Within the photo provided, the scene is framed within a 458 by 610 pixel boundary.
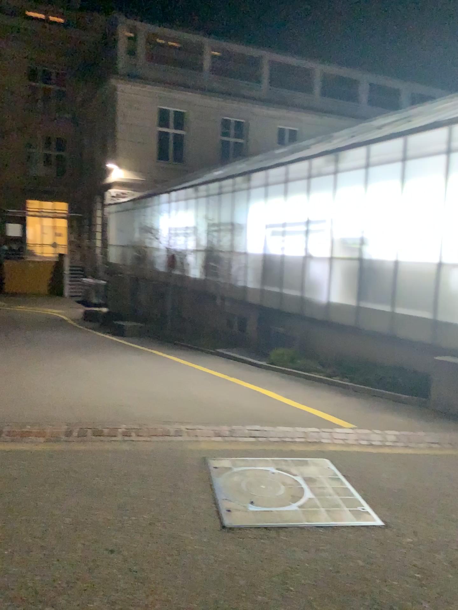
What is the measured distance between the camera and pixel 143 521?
10.5 ft

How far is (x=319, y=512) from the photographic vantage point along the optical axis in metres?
3.45

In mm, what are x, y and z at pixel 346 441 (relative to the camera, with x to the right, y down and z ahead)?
(1124, 1362, 4832)

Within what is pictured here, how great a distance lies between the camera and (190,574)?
272cm

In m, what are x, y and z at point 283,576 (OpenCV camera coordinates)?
(0.30, 1.51, 2.75)

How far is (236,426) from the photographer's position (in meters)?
4.98

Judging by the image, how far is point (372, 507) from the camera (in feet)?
11.8

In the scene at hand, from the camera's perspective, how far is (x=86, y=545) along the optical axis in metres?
2.93

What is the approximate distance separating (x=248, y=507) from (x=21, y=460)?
1864mm

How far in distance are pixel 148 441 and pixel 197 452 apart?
0.50 m

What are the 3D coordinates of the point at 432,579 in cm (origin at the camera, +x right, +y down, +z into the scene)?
(113, 155, 280)

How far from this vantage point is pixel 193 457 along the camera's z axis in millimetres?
4273

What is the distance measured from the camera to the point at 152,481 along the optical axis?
149 inches

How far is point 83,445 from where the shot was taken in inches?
171
